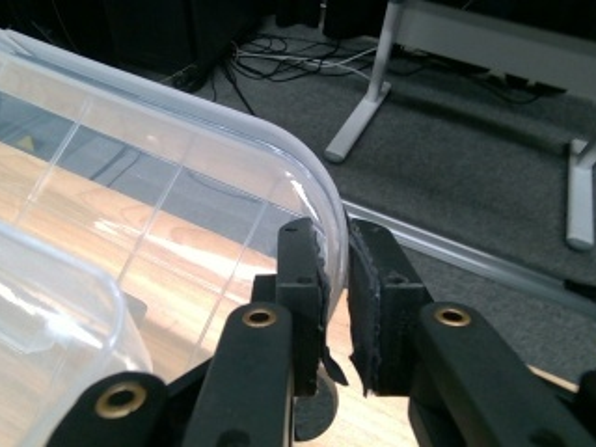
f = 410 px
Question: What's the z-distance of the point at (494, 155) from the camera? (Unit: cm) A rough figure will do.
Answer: 142

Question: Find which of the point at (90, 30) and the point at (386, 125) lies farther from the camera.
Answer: point at (386, 125)

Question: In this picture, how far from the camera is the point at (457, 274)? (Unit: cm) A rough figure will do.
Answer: 112

